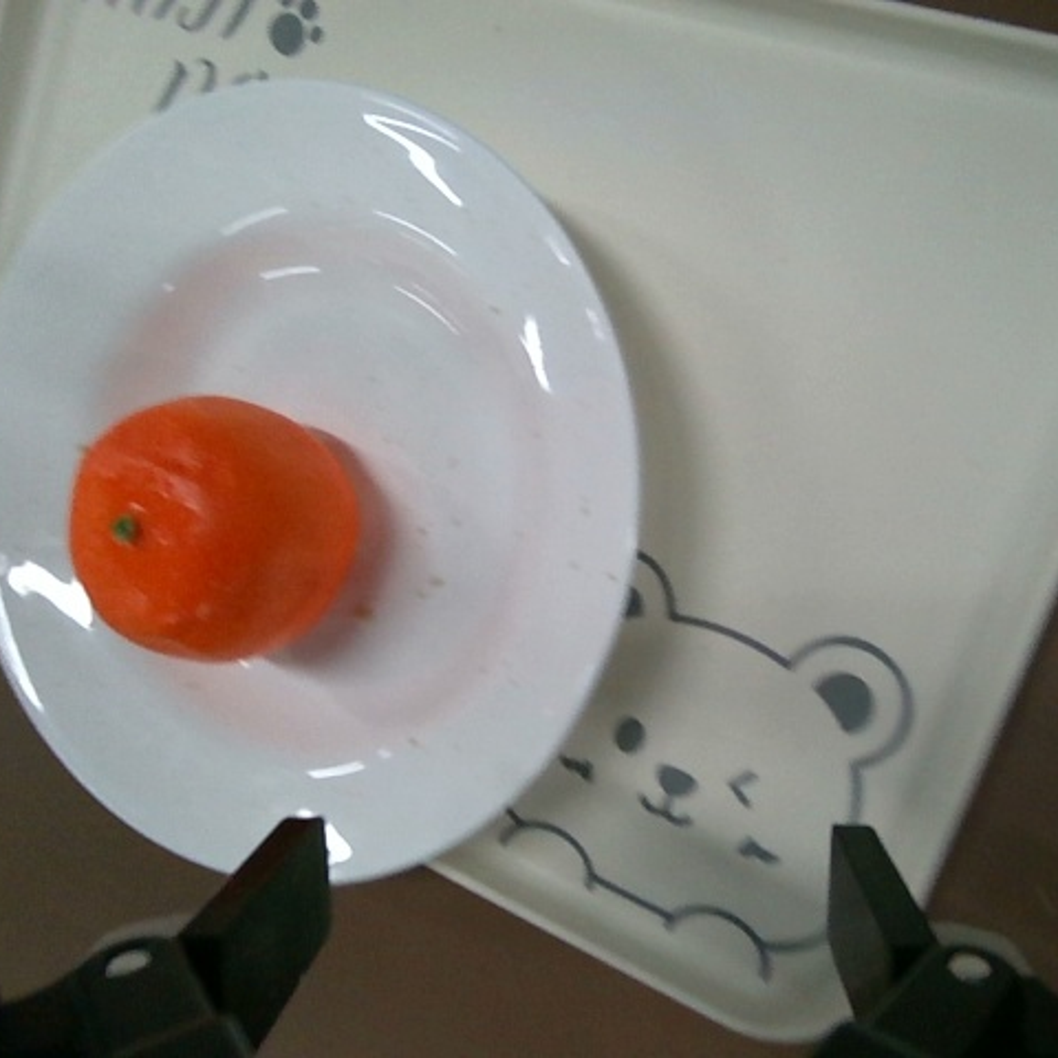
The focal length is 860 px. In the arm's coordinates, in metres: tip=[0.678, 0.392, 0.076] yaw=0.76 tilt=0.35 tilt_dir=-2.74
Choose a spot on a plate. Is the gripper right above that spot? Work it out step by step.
Plate: at (463, 329)
Where the gripper would land: (697, 742)
Offset right in the image: about -0.063 m
Offset up in the image: about 0.119 m
Image right, in the arm's axes = (cos(yaw), sin(yaw)) = (cos(0.76), sin(0.76)) = (0.725, 0.689)
Image up, in the arm's axes = (-sin(yaw), cos(yaw)) = (-0.689, 0.725)
Move = offset right * image right + offset up * image up = -0.063 * (0.725, 0.689) + 0.119 * (-0.689, 0.725) = (-0.128, 0.043) m
New position = tip + move = (0.678, 0.392) + (-0.128, 0.043) = (0.550, 0.435) m
Length of the move = sqrt((-0.128)^2 + 0.043^2) = 0.135 m
Lined up (within 0.02 m)? 0.135 >= 0.02, so no
